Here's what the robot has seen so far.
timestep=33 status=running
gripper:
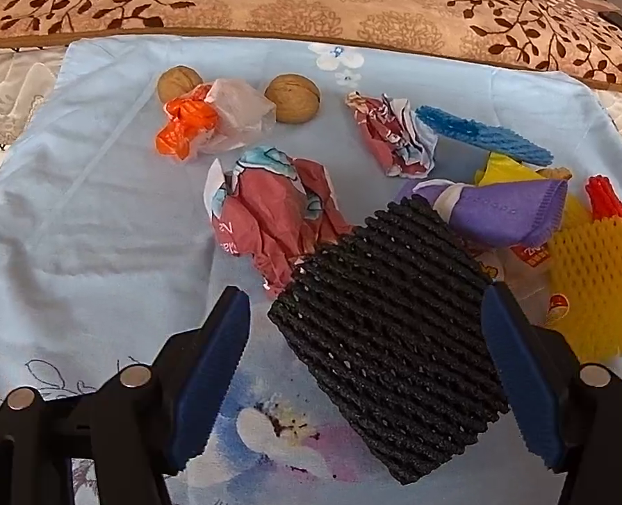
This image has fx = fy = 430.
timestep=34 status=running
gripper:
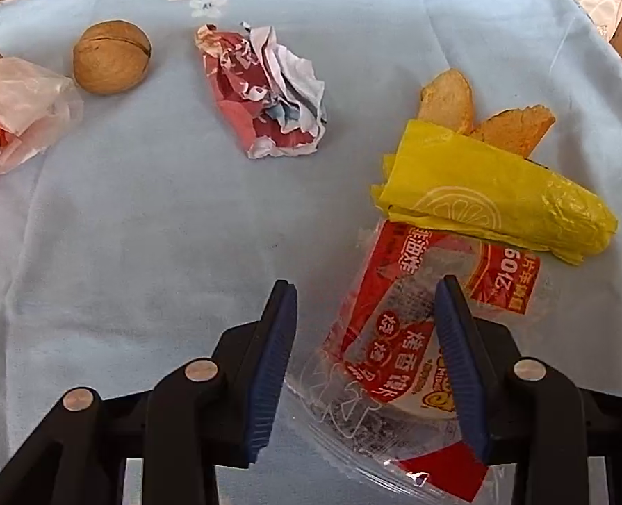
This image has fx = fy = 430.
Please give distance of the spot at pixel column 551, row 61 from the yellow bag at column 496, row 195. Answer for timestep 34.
158mm
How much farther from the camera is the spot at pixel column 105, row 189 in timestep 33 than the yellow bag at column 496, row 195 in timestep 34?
108mm
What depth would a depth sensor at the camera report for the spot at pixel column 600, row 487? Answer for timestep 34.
108mm
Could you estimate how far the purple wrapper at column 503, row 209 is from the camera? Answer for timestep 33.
175mm
